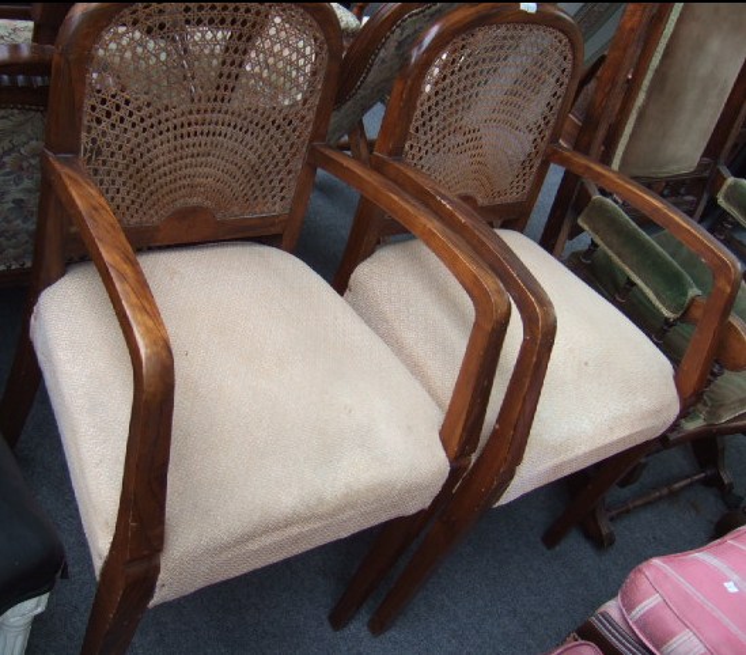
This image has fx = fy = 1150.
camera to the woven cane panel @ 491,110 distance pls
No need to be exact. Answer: 6 feet.
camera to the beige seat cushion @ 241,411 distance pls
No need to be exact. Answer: 5 feet.
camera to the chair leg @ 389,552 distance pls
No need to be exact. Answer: 5 feet.
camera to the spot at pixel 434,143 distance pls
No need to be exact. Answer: 6 feet.
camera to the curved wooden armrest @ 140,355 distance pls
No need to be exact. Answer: 4 feet.
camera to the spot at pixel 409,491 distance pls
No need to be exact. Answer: 5 feet.
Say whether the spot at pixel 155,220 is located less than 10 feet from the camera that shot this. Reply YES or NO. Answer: YES.
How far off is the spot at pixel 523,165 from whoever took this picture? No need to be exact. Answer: 6 feet.
